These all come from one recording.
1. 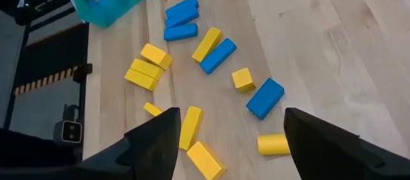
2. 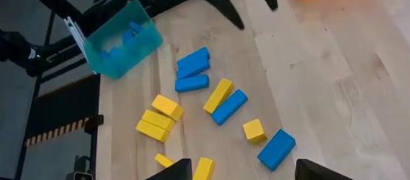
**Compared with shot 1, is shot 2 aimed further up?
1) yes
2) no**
1)

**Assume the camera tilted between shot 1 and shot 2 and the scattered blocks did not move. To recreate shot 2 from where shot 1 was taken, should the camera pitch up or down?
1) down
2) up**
2)

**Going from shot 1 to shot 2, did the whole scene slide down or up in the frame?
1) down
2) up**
1)

